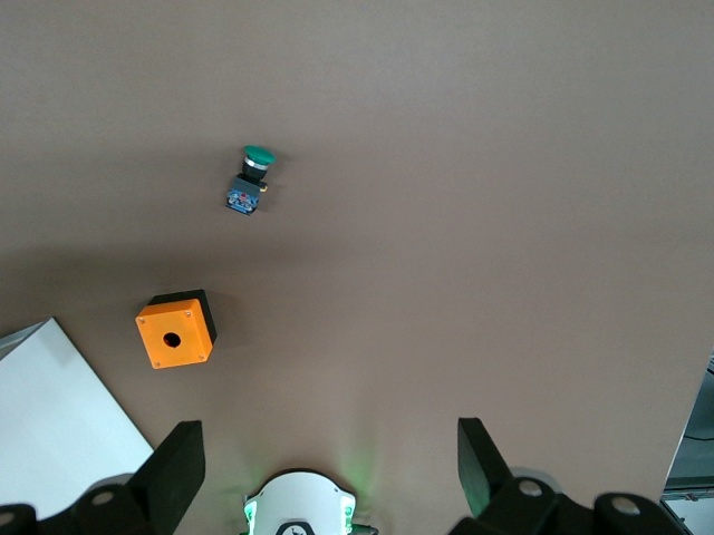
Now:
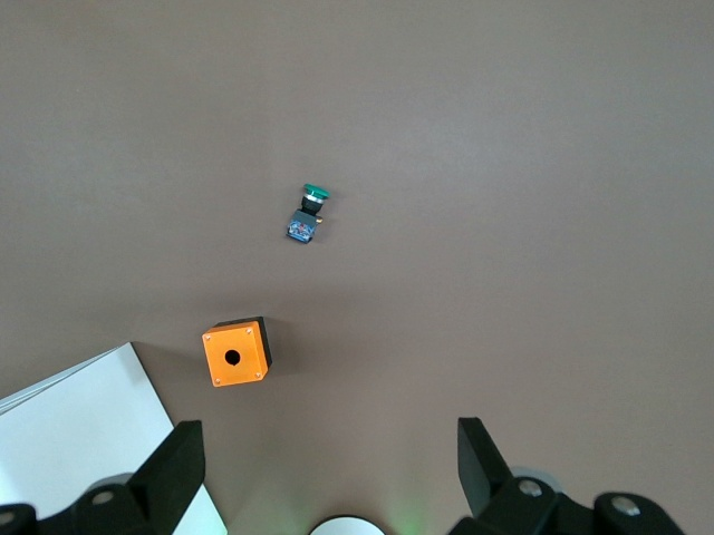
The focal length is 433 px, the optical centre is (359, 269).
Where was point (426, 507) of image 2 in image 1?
[374, 458]
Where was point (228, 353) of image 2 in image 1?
[166, 336]
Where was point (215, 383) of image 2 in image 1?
[155, 366]
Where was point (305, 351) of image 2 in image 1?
[252, 324]
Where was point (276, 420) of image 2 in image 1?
[224, 389]
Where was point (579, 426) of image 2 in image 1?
[522, 387]
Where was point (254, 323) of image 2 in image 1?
[195, 302]
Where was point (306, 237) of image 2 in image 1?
[248, 209]
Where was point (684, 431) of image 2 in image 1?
[613, 389]
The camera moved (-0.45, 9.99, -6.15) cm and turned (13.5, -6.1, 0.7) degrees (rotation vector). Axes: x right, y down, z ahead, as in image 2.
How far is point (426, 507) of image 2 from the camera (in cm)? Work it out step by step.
In image 1: (374, 458)
Lens distortion: small
Without the rotation = (374, 458) rotated by (-13.5, 6.1, -0.7) degrees = (430, 599)
Parallax in y = 599 - 507 = 92 px
Pixels from centre = 599 - 269 = 330 px
Depth = (focal length * move down - pixels from centre * move ahead) / parallax = (433 * 9.99 - 330 * (-6.15)) / 92 = (4325.67 - (-2029.5)) / 92 = 6355.17 / 92 = 69.1 cm
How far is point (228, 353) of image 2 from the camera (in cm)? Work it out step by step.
In image 1: (166, 336)
Lens distortion: small
Without the rotation = (166, 336) rotated by (-13.5, 6.1, -0.7) degrees = (210, 444)
Parallax in y = 444 - 353 = 91 px
Pixels from centre = 444 - 269 = 175 px
Depth = (focal length * move down - pixels from centre * move ahead) / parallax = (433 * 9.99 - 175 * (-6.15)) / 91 = (4325.67 - (-1076.25)) / 91 = 5401.92 / 91 = 59.4 cm
